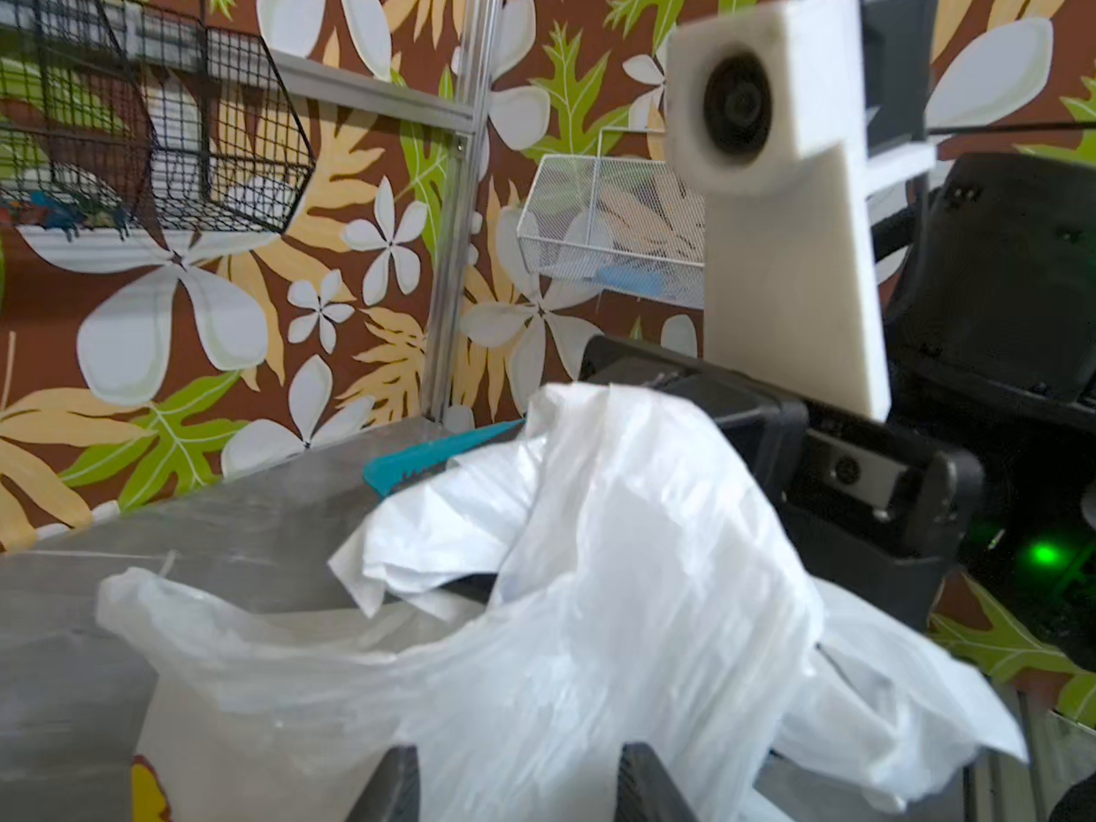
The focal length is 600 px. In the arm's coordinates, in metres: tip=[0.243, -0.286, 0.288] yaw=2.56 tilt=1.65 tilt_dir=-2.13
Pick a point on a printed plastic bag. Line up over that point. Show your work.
Printed plastic bag: pixel (646, 633)
Spot straight below the gripper: (516, 781)
Gap right in the image ≈ 0.017 m
Gap up in the image ≈ 0.011 m
Image right, in the arm's axes = (cos(yaw), sin(yaw)) = (cos(2.56), sin(2.56)) = (-0.836, 0.549)
Image up, in the arm's axes = (-sin(yaw), cos(yaw)) = (-0.549, -0.836)
Move = gap right × image right + gap up × image up = 0.017 × (-0.836, 0.549) + 0.011 × (-0.549, -0.836) = (-0.020, 0.000) m
New position = tip + move = (0.243, -0.286) + (-0.020, 0.000) = (0.223, -0.286) m
Length of the move = √((-0.020)² + 0.000²) = 0.02000 m
Lined up before moving (within 0.02 m)? 0.02000 ≥ 0.02, so no
